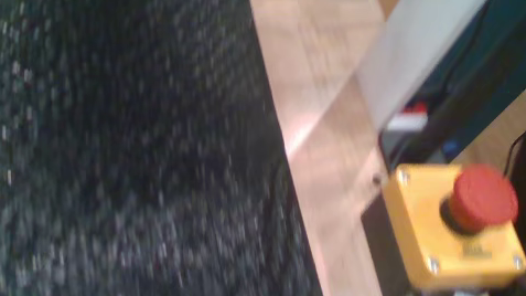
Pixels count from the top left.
Query: How far should the jaws open to grab the red stop button?
Result: 1.5 inches
